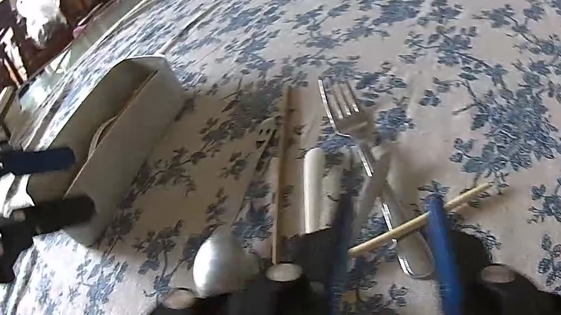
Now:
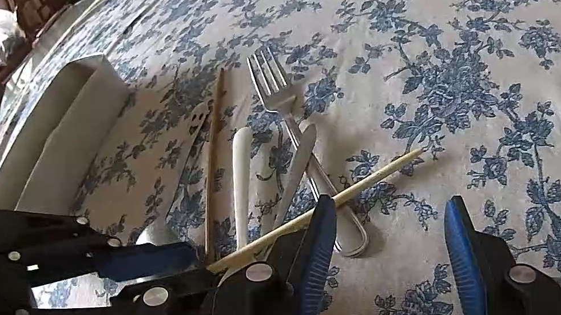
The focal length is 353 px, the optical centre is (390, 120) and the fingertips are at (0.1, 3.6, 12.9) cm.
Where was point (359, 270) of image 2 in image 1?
[427, 291]
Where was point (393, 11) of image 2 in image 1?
[459, 47]
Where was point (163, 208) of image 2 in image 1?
[226, 218]
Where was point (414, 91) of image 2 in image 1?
[481, 128]
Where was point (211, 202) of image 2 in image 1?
[279, 217]
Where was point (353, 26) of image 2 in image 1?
[421, 58]
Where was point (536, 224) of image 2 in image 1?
out of view
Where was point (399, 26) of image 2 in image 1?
[466, 63]
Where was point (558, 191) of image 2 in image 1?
out of view
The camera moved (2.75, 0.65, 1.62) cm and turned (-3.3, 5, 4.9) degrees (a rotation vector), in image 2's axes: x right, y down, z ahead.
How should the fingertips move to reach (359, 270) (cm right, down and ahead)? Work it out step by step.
Same point in image 1: (427, 291)
Lens distortion: too large to triangulate
Depth by eye ≈ 16.6 cm
Right of the camera ≈ -1.6 cm
Down from the camera ≈ 7.5 cm
Offset = (right, down, depth) - fingertips = (-1.6, 7.5, 16.6) - (0.1, 3.6, 12.9) = (-1.7, 3.9, 3.7) cm
Would the fingertips close on that exact spot? no
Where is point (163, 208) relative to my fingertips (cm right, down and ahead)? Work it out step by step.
Same point in image 1: (226, 218)
Lens distortion: too large to triangulate
Depth by eye ≈ 20.4 cm
Right of the camera ≈ -15.9 cm
Down from the camera ≈ 6.2 cm
Offset = (right, down, depth) - fingertips = (-15.9, 6.2, 20.4) - (0.1, 3.6, 12.9) = (-16.0, 2.6, 7.5) cm
Would the fingertips close on that exact spot? no
